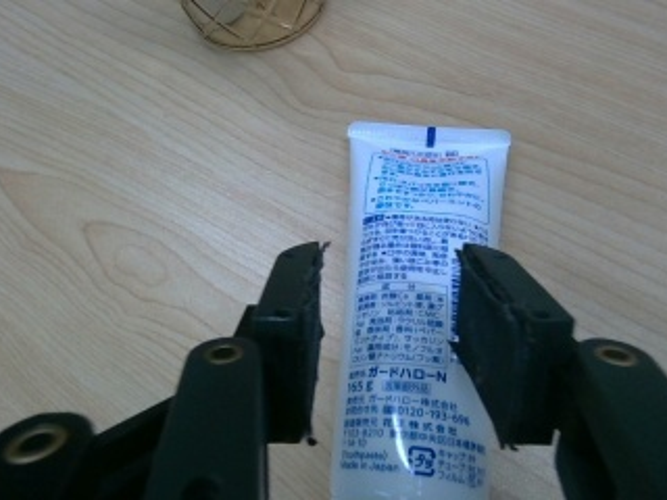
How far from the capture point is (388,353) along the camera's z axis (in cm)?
13.3

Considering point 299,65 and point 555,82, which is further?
point 299,65

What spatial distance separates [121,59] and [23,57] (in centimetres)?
5.4

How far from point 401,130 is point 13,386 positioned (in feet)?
0.547

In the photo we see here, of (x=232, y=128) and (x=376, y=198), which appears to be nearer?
(x=376, y=198)

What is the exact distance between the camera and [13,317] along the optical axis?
6.79 inches

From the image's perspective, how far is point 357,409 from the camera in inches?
5.19

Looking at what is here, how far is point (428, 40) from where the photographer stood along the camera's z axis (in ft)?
0.669

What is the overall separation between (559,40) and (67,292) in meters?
0.228

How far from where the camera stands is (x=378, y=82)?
0.647ft

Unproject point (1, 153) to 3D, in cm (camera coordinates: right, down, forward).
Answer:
(-14.8, -4.3, 20.7)

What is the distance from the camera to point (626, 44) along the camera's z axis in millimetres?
189

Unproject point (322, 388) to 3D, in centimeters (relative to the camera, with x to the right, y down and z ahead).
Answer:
(-0.4, 4.5, 14.8)

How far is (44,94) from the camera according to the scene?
0.219m

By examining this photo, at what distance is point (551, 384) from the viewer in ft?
0.232

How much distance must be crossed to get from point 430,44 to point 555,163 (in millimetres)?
80

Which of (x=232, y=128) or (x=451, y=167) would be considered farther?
(x=232, y=128)
